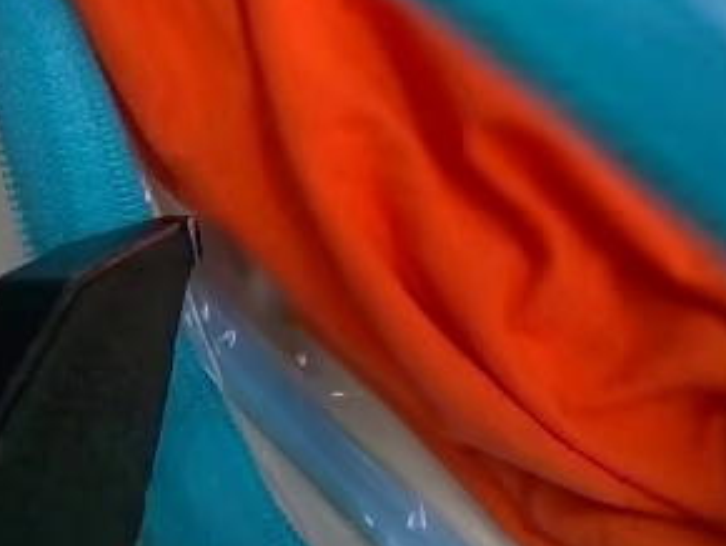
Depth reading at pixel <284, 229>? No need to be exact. I'd say 4 in.
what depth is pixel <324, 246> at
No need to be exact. Estimated at 4 in.
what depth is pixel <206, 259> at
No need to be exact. 4 in, roughly.
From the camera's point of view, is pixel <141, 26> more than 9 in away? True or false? false
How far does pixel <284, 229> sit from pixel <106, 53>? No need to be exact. Close to 1 in.
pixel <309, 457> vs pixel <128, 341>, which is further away The more distant is pixel <309, 457>.
